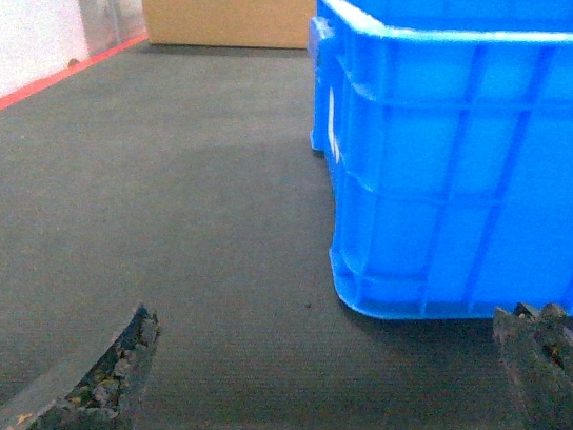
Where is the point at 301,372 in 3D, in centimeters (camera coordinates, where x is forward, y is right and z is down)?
(24.7, 0.9, 9.2)

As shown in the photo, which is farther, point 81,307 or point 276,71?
point 276,71

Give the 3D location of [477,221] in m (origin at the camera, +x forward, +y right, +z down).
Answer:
(0.235, 0.107, 0.004)

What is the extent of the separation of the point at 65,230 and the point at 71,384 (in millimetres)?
334

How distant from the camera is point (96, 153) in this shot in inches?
20.56

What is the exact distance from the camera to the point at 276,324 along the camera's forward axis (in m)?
0.27

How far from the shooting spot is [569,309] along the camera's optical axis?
261 millimetres

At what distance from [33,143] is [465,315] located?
543 mm

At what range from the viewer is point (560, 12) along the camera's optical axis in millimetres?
482

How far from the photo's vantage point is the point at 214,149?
53.1 centimetres

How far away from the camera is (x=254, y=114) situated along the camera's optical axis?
0.66 metres

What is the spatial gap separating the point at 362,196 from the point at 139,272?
0.18m

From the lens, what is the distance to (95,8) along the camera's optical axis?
43.85 inches

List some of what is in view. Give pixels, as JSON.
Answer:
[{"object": "cardboard box", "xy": [230, 4]}]

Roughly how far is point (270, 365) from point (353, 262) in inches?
3.18

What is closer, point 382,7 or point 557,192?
point 557,192

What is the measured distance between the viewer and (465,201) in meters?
0.23
